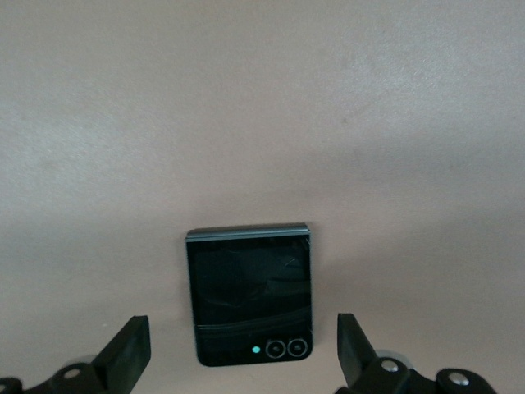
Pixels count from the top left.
Find the offset of the squarish phone at [250, 295] from the fingertip point, expressed in the gripper frame. (Unit: centimeters)
Answer:
right 0.2 cm, up 0.5 cm, forward 2.2 cm
